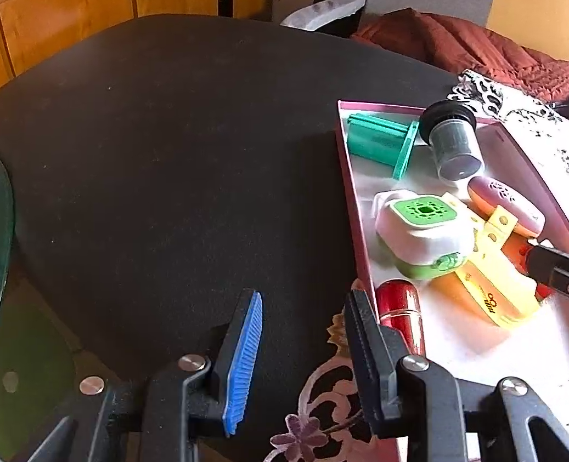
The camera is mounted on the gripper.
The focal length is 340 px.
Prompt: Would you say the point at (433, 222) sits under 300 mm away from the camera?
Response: Yes

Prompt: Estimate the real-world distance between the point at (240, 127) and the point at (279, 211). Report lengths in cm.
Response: 11.7 cm

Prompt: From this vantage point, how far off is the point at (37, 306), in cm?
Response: 19.5 cm

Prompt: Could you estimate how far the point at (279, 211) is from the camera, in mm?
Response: 251 mm

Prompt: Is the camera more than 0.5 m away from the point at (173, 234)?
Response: No

